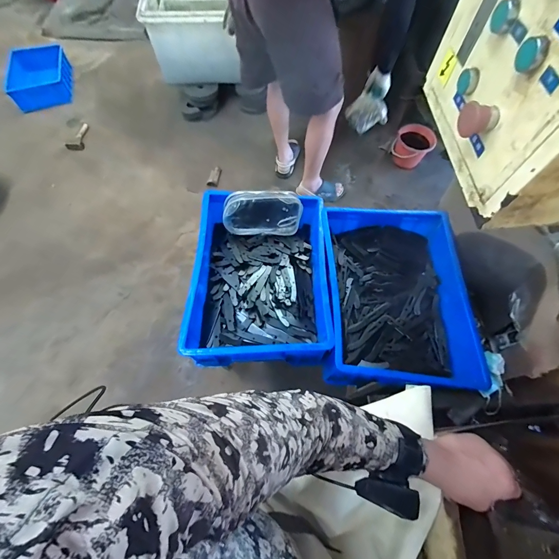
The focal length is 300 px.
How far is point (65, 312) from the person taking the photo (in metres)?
1.433

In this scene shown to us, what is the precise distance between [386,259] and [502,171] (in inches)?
16.22

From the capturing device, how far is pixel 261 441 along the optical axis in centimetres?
23.1

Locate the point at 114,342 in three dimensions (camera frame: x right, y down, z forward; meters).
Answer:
(-0.778, 0.299, 1.413)

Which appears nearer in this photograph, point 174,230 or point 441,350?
point 441,350

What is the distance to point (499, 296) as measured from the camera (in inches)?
23.80

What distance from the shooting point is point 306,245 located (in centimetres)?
78.7

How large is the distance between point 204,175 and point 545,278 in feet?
6.362

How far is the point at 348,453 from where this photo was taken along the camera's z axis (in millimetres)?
327

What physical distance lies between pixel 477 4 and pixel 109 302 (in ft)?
5.263

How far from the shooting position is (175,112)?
6.368ft

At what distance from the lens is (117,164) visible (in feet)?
6.212

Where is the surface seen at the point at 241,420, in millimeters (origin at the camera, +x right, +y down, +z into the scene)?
(-30, 109, 233)

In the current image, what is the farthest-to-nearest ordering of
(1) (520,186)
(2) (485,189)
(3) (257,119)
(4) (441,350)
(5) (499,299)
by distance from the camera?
1. (3) (257,119)
2. (4) (441,350)
3. (5) (499,299)
4. (2) (485,189)
5. (1) (520,186)

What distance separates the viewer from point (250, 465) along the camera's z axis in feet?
0.697

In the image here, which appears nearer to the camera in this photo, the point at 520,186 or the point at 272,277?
the point at 520,186

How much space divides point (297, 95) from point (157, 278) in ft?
3.507

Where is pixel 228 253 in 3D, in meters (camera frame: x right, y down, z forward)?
(-0.129, -0.066, 0.758)

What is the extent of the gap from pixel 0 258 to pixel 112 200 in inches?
24.72

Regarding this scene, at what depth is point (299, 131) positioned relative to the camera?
1508 mm

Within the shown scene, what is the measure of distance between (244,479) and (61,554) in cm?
11.2

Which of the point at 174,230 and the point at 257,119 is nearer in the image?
the point at 174,230

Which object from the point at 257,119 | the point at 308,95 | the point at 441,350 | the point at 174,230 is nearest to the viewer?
the point at 441,350
